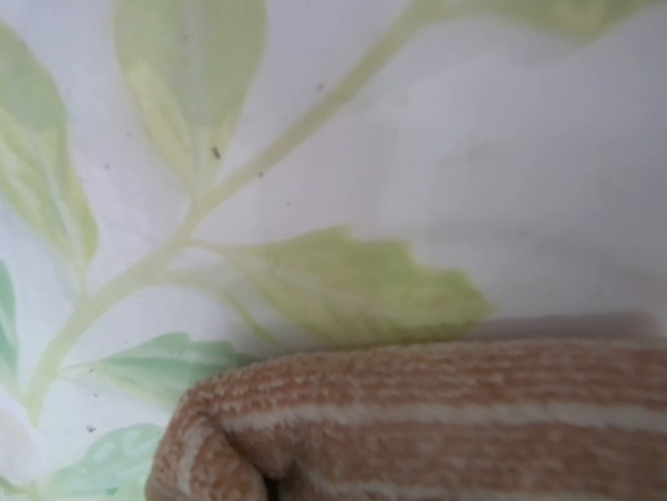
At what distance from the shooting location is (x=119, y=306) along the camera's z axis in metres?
0.081

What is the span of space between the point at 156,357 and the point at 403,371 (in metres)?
0.058

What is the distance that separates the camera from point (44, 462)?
0.336 feet

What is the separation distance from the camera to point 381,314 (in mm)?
85

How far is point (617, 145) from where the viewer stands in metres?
0.074

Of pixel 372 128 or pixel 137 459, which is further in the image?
pixel 137 459

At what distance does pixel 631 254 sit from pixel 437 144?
0.040 meters

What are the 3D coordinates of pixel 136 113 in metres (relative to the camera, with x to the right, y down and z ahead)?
(-0.037, -0.024, 0.065)

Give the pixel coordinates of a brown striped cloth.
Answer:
(504,448)

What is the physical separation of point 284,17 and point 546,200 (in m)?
0.053

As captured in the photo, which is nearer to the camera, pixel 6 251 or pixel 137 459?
pixel 6 251

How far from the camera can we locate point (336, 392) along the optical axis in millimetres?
81

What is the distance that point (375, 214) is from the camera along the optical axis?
76 mm

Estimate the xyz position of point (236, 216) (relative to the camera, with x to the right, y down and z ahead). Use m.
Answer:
(-0.020, -0.006, 0.074)

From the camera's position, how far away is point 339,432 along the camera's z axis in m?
0.080

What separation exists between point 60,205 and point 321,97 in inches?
2.26

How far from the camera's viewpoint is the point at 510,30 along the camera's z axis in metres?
0.066
